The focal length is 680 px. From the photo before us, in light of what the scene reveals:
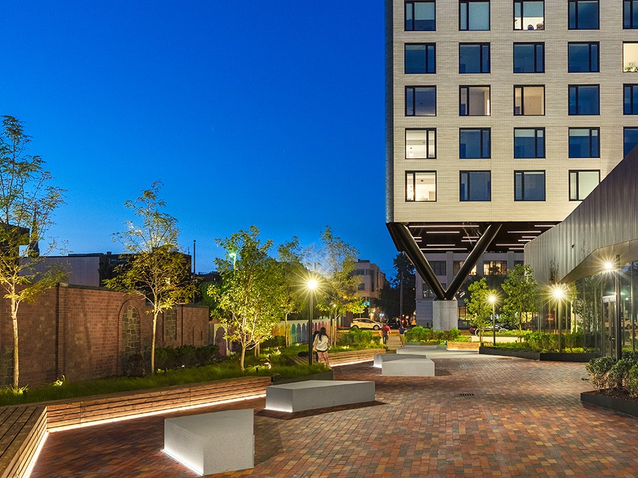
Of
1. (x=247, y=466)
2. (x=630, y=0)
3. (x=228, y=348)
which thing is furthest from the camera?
(x=630, y=0)

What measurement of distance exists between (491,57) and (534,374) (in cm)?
2005

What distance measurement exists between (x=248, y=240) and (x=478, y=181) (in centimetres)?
1840

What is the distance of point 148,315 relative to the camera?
22.7 m

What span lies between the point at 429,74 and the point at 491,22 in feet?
14.3

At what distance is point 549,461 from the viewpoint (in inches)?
375

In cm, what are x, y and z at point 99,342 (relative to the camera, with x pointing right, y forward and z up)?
(-591, 1982, -284)

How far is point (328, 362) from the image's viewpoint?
2698cm

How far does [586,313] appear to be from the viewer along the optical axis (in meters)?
29.7

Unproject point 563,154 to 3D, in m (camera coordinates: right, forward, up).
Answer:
(13.08, 35.09, 4.53)

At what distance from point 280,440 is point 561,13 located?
3136 centimetres

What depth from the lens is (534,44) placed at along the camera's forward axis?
3562 cm

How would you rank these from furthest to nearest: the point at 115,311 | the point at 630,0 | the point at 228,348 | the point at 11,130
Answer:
the point at 630,0
the point at 228,348
the point at 115,311
the point at 11,130

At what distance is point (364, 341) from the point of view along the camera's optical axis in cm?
3572

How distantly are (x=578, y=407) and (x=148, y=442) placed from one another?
8.94 m

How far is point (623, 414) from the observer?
13.4 meters

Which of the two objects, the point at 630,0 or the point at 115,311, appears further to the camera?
the point at 630,0

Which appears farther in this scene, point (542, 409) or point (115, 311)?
point (115, 311)

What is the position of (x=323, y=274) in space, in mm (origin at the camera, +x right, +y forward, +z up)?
(452, 48553, -2527)

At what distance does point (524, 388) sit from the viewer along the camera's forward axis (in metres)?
18.1

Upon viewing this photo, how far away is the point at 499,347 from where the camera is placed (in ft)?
104

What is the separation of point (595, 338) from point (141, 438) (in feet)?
71.8

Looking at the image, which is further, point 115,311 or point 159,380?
point 115,311
